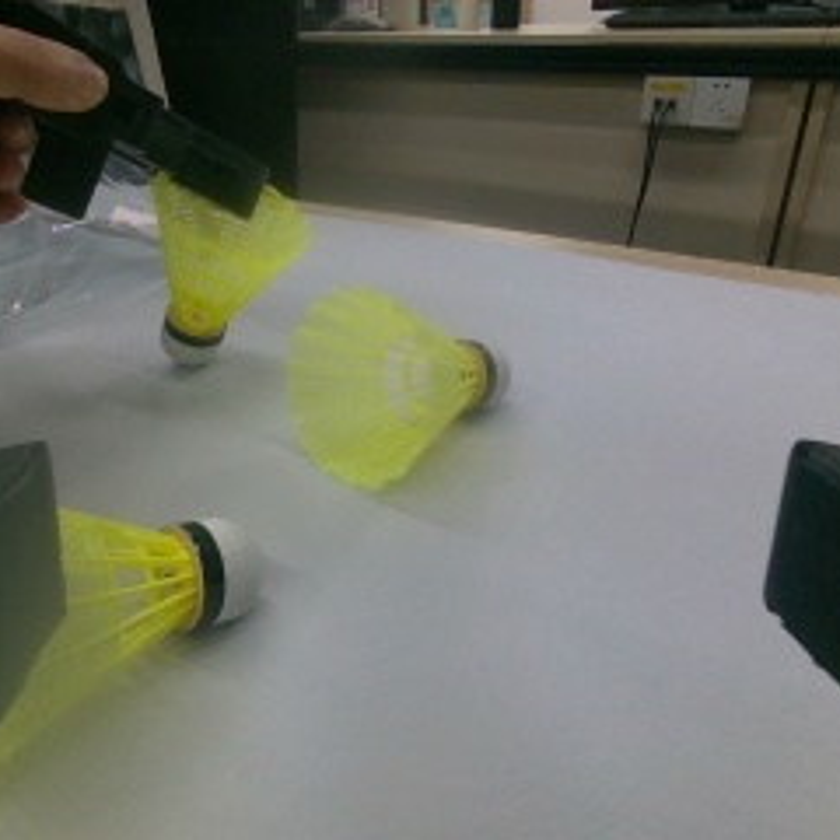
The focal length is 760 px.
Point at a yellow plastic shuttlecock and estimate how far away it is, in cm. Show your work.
Location: (390, 376)
Edges: (339, 478), (421, 320)
Apparent span = sqrt((421 - 339)**2 + (478 - 320)**2) = 178 px
Physical span ~ 5.9 cm
Depth = focal length * physical span / apparent span = 760 * 5.9 / 178 = 25.2 cm
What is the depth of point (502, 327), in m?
0.36
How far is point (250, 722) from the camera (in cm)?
17.0
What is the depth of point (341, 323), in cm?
26.1
